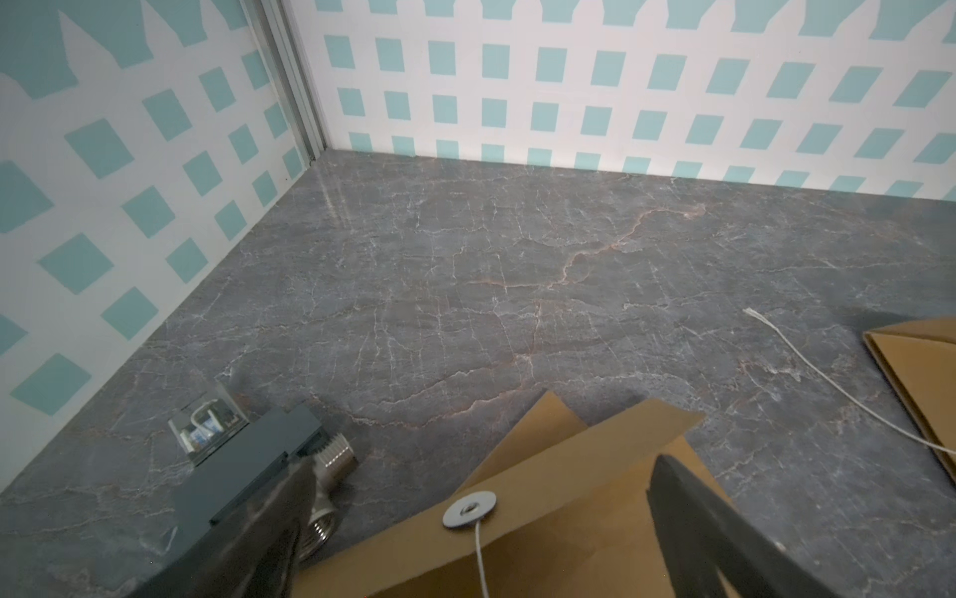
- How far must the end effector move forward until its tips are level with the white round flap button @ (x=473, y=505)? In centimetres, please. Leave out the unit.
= 2.9
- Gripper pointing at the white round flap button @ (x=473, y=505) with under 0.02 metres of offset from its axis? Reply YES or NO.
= NO
